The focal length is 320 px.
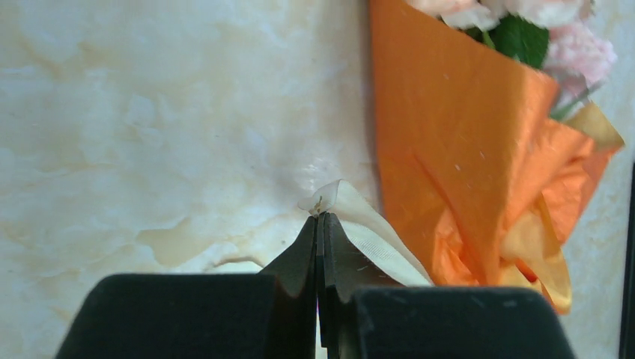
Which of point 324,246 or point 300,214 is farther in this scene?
point 300,214

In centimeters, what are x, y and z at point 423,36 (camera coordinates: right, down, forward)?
(5.7, -8.1, 18.1)

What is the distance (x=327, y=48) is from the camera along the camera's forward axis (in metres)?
0.214

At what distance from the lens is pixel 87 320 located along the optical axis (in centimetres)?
3.2

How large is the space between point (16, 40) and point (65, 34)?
0.063 feet

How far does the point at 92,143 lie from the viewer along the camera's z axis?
6.68 inches

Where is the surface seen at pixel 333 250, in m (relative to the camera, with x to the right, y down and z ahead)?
(0.003, 0.022, 0.100)

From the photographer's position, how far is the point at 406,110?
203mm

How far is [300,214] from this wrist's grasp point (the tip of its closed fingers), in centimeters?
7.9

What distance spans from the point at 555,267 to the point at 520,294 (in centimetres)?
23.7

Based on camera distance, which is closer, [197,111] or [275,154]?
[197,111]

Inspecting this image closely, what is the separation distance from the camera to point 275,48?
7.87 inches

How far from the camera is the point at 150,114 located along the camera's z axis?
0.179m

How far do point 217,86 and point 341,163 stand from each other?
0.318ft

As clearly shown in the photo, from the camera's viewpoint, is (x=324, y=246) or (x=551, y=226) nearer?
(x=324, y=246)

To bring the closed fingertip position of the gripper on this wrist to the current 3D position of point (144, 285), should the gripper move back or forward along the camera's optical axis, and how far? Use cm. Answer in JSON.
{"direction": "back", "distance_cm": 11.6}

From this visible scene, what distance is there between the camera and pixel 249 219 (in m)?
0.212

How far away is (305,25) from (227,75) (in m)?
0.060

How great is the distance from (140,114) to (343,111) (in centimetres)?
12.5

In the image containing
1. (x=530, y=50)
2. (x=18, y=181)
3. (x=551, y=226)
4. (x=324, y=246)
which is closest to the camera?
(x=324, y=246)

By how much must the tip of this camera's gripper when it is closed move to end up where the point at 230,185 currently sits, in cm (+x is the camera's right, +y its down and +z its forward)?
(-5.8, -1.6, 5.4)

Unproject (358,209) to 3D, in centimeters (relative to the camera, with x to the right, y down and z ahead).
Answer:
(1.7, 1.5, 15.9)

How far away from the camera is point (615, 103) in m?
0.360

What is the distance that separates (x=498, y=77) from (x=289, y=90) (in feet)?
0.391

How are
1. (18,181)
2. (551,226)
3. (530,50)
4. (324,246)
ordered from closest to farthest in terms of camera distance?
(324,246) < (18,181) < (530,50) < (551,226)

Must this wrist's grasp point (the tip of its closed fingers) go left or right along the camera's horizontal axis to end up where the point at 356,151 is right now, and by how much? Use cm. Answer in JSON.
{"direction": "right", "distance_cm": 2.5}

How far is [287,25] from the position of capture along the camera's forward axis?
200 mm
